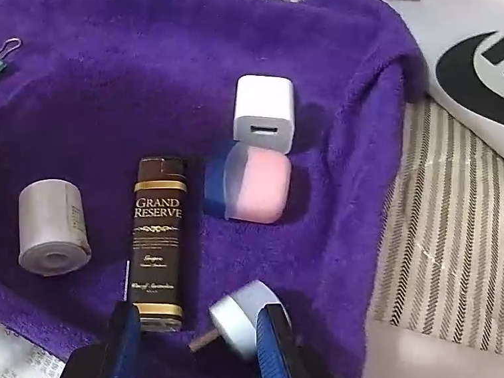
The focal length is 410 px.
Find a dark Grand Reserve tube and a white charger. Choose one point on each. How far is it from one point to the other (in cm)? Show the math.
Dark Grand Reserve tube: pixel (158, 251), depth ≈ 16.3 cm
White charger: pixel (264, 108), depth ≈ 17.9 cm
Gap in the image plane ≈ 7.7 cm
Depth gap = 17.9 - 16.3 = 1.6 cm
Straight-line distance = sqrt(gap in the image plane^2 + depth gap^2) = sqrt(7.7^2 + 1.6^2) = 7.9 cm
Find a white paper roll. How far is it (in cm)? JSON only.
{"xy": [51, 234], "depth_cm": 15.0}
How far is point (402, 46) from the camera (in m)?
0.177
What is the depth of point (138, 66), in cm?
23.7
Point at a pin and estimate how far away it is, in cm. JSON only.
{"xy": [244, 317], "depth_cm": 13.5}
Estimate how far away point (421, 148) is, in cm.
20.0
